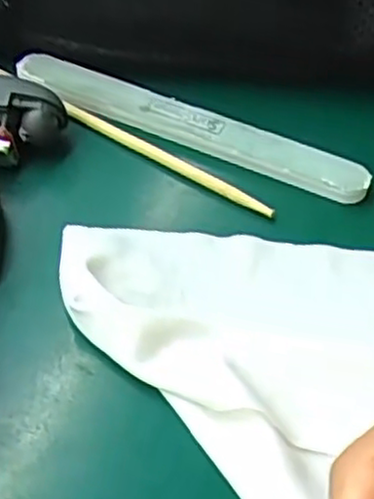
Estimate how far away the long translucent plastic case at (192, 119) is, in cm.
32.9
